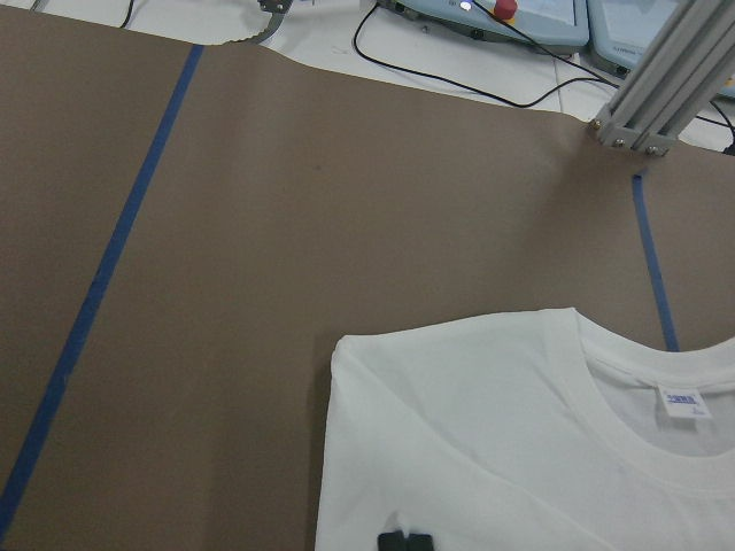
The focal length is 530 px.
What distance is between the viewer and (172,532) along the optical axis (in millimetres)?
274

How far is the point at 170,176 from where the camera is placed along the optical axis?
0.388 m

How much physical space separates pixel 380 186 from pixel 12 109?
0.922 feet

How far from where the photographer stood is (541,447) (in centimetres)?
33.1

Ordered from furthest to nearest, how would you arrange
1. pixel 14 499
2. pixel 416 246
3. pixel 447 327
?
pixel 416 246
pixel 447 327
pixel 14 499

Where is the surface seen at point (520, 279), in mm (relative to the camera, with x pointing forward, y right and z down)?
(395, 113, 1)

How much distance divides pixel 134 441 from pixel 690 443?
1.132ft

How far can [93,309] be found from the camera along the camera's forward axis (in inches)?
12.89

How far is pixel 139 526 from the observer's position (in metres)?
0.273

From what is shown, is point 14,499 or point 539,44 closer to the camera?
point 14,499

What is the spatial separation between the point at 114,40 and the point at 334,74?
0.188 meters

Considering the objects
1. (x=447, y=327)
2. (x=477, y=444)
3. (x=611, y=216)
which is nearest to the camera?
(x=477, y=444)

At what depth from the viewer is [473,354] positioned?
35.7 centimetres

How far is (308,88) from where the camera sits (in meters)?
0.460

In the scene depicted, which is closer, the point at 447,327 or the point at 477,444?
the point at 477,444

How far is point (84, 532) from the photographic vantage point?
26.7 cm

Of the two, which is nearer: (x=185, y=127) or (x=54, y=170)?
(x=54, y=170)

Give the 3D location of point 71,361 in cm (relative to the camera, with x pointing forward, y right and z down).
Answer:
(30.9, -17.2, 4.8)

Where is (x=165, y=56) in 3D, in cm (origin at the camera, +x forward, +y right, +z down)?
(45.0, -17.1, -18.7)

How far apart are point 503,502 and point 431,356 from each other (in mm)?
96

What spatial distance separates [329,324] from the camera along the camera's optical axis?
350 mm

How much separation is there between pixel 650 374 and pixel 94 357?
36.2 centimetres

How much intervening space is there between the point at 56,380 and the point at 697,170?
1.766ft
